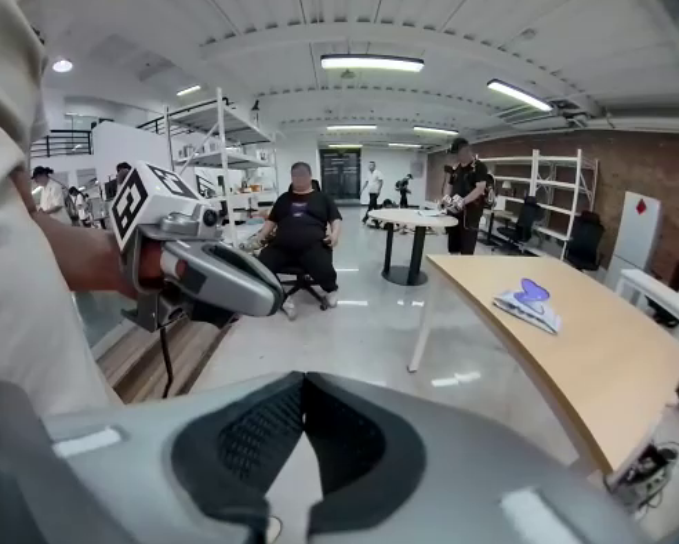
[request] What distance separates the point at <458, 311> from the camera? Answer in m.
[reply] 1.987
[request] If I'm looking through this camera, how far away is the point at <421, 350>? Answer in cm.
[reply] 124.3
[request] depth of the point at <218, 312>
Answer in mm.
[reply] 190
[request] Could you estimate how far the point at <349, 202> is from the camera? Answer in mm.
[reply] 5911
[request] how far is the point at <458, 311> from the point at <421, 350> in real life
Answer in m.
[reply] 1.016
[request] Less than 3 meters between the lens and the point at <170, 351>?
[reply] Yes.
